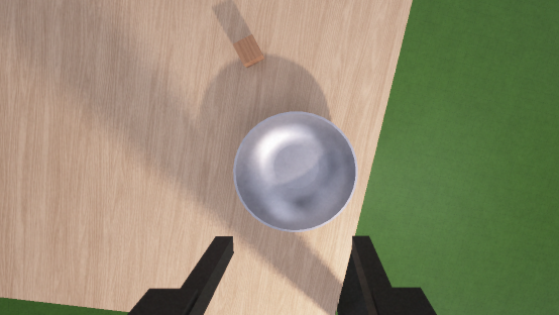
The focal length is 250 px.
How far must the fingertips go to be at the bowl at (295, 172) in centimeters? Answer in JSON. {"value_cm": 20.6}
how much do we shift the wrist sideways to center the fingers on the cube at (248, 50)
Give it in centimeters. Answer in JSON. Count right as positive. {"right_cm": -6.4}
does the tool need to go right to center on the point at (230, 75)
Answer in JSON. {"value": false}
